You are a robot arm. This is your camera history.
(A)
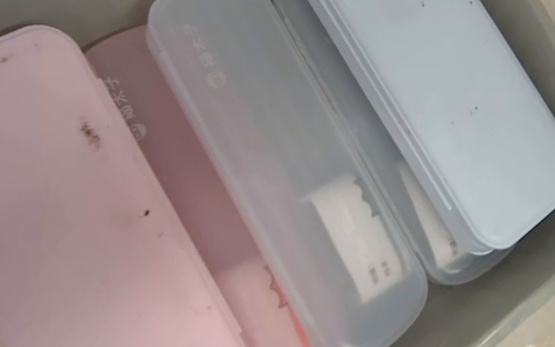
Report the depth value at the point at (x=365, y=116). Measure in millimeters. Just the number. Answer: 279
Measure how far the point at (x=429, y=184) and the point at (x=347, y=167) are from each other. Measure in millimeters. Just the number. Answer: 49
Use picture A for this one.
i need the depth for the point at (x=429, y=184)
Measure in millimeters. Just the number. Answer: 250
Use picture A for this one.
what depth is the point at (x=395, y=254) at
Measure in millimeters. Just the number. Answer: 262
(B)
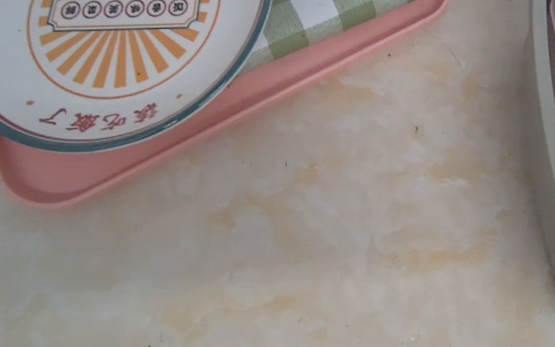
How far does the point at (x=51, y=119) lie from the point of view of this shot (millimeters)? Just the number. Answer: 294
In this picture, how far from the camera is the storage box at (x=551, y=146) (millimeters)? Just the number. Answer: 216
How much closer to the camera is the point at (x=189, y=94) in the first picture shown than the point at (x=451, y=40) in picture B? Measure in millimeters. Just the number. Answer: 43
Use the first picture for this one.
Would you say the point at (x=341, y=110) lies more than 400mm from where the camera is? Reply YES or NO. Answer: NO.
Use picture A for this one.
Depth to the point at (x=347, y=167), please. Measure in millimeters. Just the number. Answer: 273
